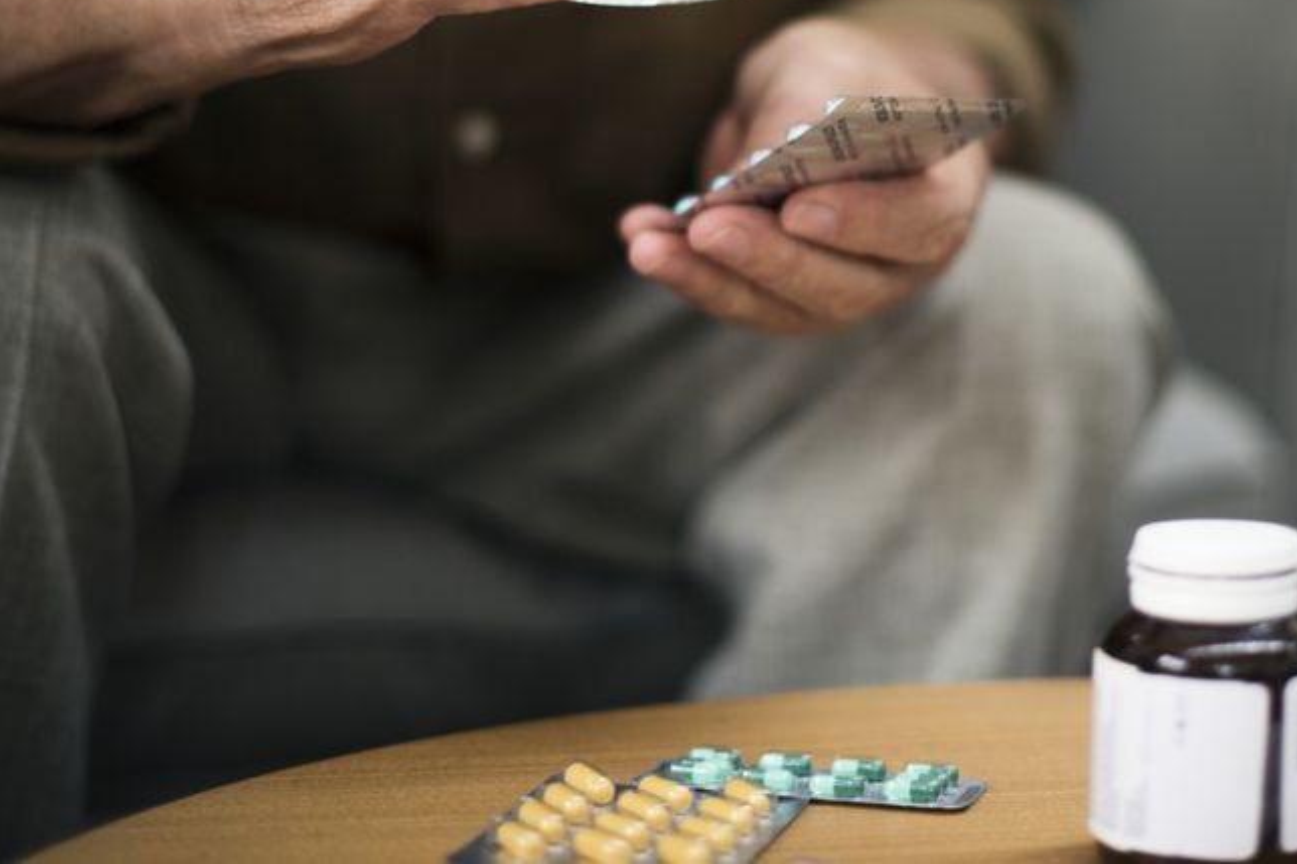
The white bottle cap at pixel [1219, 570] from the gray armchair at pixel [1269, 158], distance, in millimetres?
Around 675 millimetres.

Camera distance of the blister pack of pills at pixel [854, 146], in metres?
Around 0.759 metres.

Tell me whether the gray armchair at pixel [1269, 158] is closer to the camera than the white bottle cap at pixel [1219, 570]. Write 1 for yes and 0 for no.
0

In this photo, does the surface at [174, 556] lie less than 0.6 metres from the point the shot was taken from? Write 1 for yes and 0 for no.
0

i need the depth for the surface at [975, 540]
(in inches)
Around 36.3 inches.

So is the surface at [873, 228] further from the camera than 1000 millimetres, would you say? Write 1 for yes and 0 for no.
0

